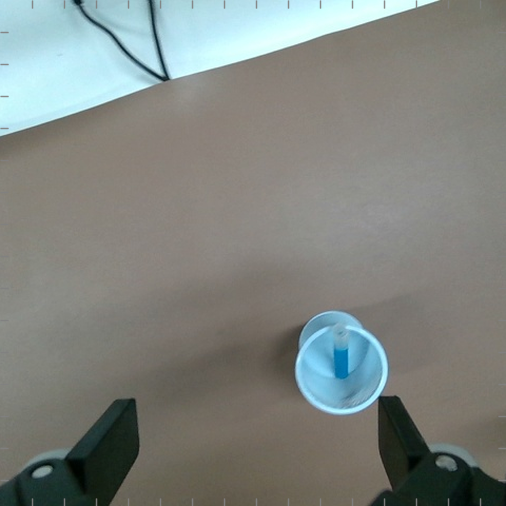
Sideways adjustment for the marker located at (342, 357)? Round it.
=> 7 centimeters right
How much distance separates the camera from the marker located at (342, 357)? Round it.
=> approximately 43 centimeters
